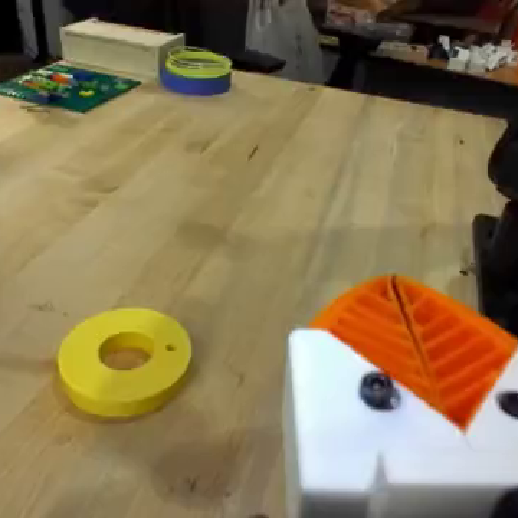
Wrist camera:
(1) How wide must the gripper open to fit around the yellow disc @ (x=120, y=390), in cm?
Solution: The yellow disc @ (x=120, y=390): about 8.5 cm.
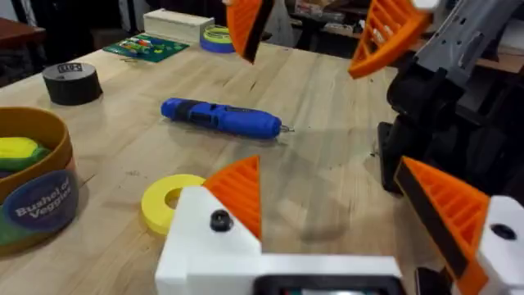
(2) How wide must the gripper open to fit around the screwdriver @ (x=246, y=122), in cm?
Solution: The screwdriver @ (x=246, y=122): about 4.4 cm.
